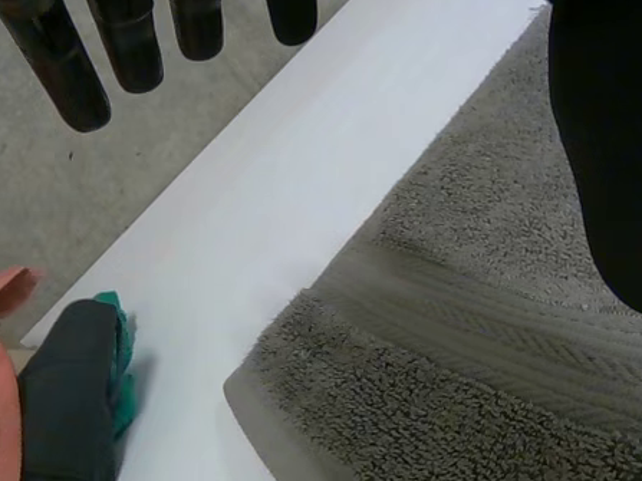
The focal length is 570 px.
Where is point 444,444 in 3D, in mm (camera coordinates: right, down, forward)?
(43, 71, 194)

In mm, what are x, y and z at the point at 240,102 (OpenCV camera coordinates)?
(-97, -166, 682)

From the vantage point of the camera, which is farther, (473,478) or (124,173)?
(124,173)

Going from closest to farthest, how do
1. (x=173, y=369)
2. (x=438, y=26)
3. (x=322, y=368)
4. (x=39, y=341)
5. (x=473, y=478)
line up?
(x=473, y=478) → (x=322, y=368) → (x=173, y=369) → (x=438, y=26) → (x=39, y=341)

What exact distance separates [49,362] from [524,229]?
0.255 meters

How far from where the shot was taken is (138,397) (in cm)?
35.0

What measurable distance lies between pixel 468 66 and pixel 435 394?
0.809 ft

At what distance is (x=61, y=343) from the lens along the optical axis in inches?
12.23

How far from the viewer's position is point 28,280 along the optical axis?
0.471 meters

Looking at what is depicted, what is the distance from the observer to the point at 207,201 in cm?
52.3

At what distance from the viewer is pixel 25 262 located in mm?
615

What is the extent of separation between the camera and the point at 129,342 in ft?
1.353

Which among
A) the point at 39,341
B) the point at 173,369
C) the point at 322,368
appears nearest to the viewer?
the point at 322,368

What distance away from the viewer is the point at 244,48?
2.200 feet

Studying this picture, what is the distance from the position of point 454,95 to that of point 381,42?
0.184 metres

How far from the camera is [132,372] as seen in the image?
37.9cm

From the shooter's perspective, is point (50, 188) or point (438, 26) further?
point (50, 188)

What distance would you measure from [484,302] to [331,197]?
7.27 inches

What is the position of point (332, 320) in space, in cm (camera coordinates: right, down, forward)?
(0.5, 3.9, 27.3)

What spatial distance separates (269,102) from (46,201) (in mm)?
267

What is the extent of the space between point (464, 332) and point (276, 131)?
14.81 inches

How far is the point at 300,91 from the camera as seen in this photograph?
1.876 feet

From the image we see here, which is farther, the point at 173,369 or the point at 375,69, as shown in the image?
the point at 375,69
